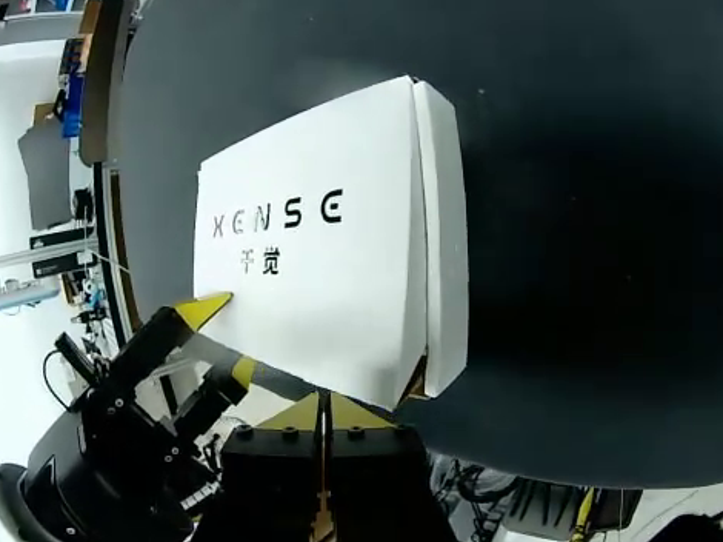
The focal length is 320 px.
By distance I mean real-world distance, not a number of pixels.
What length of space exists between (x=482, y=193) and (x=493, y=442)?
0.451 feet

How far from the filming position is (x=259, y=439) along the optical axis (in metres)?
0.072

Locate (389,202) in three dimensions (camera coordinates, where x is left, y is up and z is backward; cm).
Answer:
(-1.1, 2.6, -12.3)

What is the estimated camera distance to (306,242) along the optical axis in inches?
5.83

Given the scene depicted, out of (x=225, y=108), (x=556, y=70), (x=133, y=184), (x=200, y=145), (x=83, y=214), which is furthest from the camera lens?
(x=83, y=214)

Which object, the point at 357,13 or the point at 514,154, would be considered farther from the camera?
the point at 357,13

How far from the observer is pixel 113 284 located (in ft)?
3.371

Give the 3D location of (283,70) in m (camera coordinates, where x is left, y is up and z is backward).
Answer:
(0.056, 0.156, -0.211)

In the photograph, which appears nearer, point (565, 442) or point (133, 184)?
point (565, 442)

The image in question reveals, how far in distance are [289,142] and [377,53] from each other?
8.2cm

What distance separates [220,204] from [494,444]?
9.03 inches

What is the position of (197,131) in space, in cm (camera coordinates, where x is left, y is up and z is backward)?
(17.6, 15.6, -30.1)

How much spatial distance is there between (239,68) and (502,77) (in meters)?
0.234

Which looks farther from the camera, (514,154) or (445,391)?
(445,391)

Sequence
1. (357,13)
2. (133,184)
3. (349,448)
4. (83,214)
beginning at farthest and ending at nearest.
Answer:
(83,214), (133,184), (357,13), (349,448)

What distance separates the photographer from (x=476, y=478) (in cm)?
83.7

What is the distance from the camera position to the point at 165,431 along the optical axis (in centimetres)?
14.9

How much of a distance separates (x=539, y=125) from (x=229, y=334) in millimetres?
207

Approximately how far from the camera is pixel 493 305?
153mm

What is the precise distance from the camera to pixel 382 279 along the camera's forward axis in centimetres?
12.4

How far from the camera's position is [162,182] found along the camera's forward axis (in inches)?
14.95

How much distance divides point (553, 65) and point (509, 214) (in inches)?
3.15

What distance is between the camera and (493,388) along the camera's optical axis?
0.157 m
